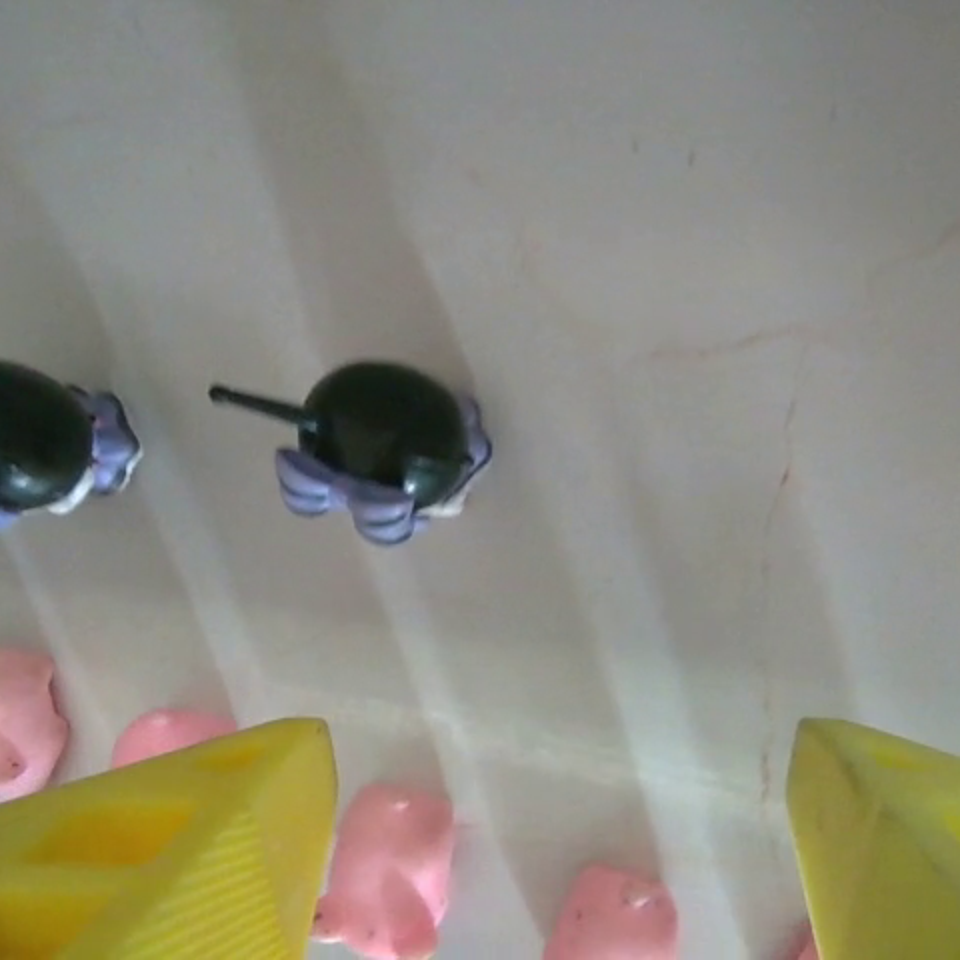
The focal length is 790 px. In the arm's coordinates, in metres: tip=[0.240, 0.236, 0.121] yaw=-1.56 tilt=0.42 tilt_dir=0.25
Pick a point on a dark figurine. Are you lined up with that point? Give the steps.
Dark figurine: pixel (393, 451)
Going straight down, the gripper lands at: (606, 587)
Error right in the image: about -0.041 m
Error up in the image: about 0.035 m
Image right, in the arm's axes = (cos(yaw), sin(yaw)) = (cos(-1.56), sin(-1.56)) = (0.011, -1.000)
Image up, in the arm's axes = (-sin(yaw), cos(yaw)) = (1.000, 0.011)
Move = error right * image right + error up * image up = -0.041 * (0.011, -1.000) + 0.035 * (1.000, 0.011) = (0.035, 0.041) m
New position = tip + move = (0.240, 0.236) + (0.035, 0.041) = (0.275, 0.277) m
Length of the move = sqrt(0.035^2 + 0.041^2) = 0.054 m
Lined up (within 0.02 m)? 0.054 >= 0.02, so no
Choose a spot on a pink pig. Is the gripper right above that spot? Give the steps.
Pink pig: pixel (385, 905)
Going straight down, the gripper lands at: (606, 587)
Error right in the image: about -0.051 m
Error up in the image: about -0.074 m
Image right, in the arm's axes = (cos(yaw), sin(yaw)) = (cos(-1.56), sin(-1.56)) = (0.011, -1.000)
Image up, in the arm's axes = (-sin(yaw), cos(yaw)) = (1.000, 0.011)
Move = error right * image right + error up * image up = -0.051 * (0.011, -1.000) + (-0.074) * (1.000, 0.011) = (-0.075, 0.050) m
New position = tip + move = (0.240, 0.236) + (-0.075, 0.050) = (0.165, 0.286) m
Length of the move = sqrt((-0.075)^2 + 0.050^2) = 0.090 m
Lined up (within 0.02 m)? 0.090 >= 0.02, so no
